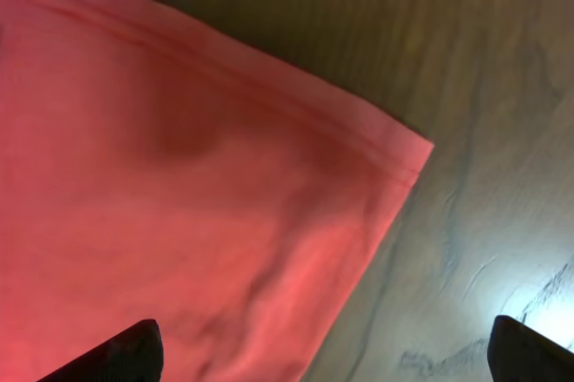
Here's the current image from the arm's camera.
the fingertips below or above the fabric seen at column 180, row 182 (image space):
below
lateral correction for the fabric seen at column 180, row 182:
left
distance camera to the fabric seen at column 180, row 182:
17.2 cm
